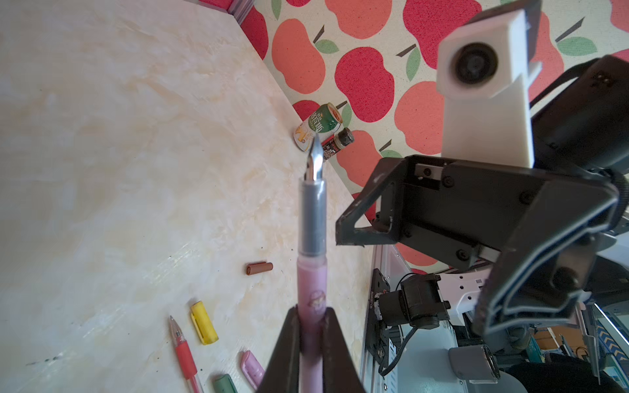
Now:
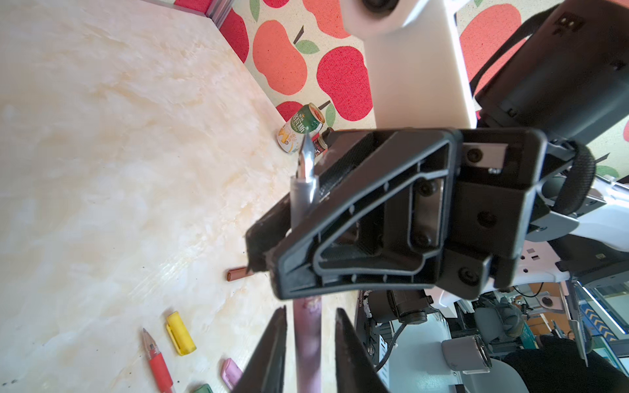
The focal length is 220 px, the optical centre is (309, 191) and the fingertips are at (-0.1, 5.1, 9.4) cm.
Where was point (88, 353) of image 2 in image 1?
[121, 336]
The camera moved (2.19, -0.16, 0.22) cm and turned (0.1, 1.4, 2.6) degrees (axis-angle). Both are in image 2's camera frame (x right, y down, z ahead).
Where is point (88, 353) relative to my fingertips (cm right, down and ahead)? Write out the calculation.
Same point in image 1: (121, 336)
Lens distortion: small
Without the rotation = (121, 336) rotated by (-0.1, -1.4, -2.6) degrees = (118, 348)
Disparity in x = 118 - 88 = 30 px
Pixels from centre = 118 - 309 = -191 px
Depth = (focal length * move right - pixels from centre * move ahead) / disparity = (220 * 2.19 - (-191) * 0.22) / 30 = (481.8 - (-42.02)) / 30 = 523.82 / 30 = 17.5 cm
Right of the camera: about -17.6 cm
Down from the camera: about 12.0 cm
From the fingertips = (right, down, depth) - fingertips = (-17.6, 12.0, 17.5) - (-0.1, 5.1, 9.4) = (-17.5, 6.9, 8.1) cm
Between the fingers? no
